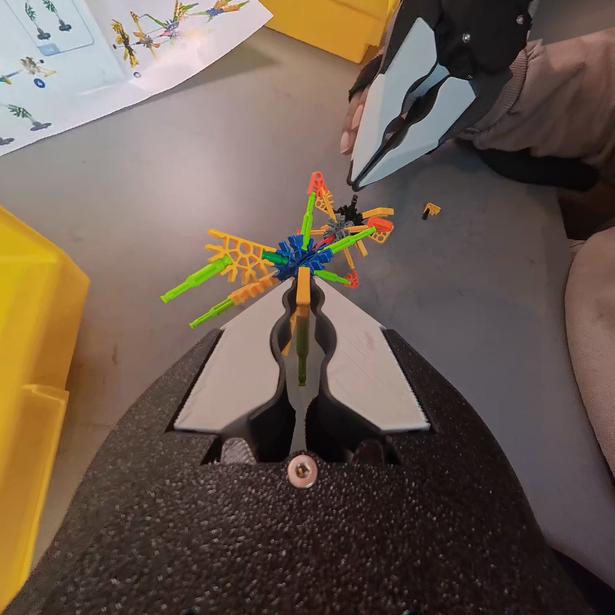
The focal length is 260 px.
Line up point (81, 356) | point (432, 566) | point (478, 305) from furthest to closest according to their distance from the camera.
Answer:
1. point (478, 305)
2. point (81, 356)
3. point (432, 566)

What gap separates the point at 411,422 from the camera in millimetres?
65

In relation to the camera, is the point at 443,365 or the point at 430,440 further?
the point at 443,365

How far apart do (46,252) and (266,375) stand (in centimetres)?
12.4

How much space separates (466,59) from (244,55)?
284mm

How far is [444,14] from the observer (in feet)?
0.541

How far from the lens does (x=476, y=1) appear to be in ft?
0.539

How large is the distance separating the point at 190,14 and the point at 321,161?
226mm

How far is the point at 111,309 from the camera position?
0.549 ft

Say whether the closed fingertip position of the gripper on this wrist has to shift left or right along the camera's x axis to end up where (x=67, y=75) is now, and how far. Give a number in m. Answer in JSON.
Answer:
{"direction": "left", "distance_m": 0.218}

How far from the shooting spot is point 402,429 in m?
0.064

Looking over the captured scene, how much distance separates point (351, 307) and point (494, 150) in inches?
13.84

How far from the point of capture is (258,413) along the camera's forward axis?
0.067m

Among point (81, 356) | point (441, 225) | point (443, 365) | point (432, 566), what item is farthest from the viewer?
point (441, 225)

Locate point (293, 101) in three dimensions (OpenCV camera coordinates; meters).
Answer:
(-0.016, -0.243, 0.305)

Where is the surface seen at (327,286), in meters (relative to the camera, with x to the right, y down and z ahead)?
(0.010, -0.010, 0.124)

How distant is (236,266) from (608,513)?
28.2 cm

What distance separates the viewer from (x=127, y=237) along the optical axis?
19.1 centimetres

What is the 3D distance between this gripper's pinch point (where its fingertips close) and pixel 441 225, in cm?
18.5

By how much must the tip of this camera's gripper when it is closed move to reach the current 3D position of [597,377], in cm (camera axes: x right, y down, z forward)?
(21.7, 6.7, 4.1)

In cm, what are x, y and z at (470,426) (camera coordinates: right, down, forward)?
(4.1, 3.0, 6.5)

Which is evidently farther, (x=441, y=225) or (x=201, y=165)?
(x=441, y=225)

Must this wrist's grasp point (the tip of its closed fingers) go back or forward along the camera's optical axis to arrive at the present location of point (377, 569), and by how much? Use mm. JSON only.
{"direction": "back", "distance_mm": 112}

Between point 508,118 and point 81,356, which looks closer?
point 81,356

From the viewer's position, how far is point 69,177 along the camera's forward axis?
20.4 cm

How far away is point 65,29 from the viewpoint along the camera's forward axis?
223mm

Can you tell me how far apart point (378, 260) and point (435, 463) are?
0.618ft
